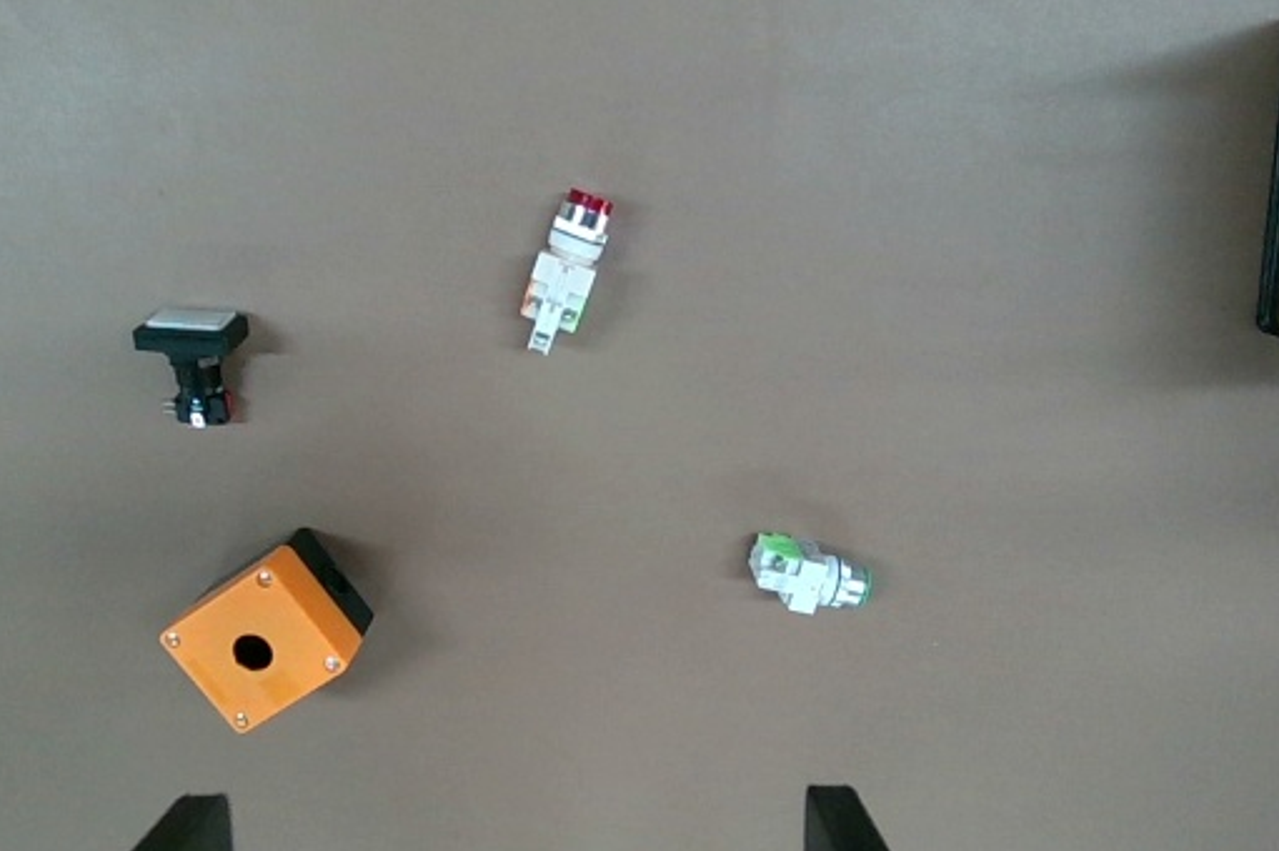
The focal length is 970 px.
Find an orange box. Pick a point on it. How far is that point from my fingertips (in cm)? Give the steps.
Where the fingertips would meet: pixel (525, 813), depth ≈ 16.4 cm
Orange box: pixel (281, 629), depth ≈ 51.3 cm
Forward = object depth - fingertip depth = 51.3 - 16.4 = 34.9 cm
Right of the fingertips ≈ -15.1 cm
Down from the fingertips ≈ 3.5 cm
Total distance = sqrt(forward^2 + right^2 + down^2) = sqrt(34.9^2 + (-15.1)^2 + 3.5^2) = 38.2 cm
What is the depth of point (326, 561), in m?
0.563
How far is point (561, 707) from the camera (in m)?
0.592
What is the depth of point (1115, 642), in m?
0.566
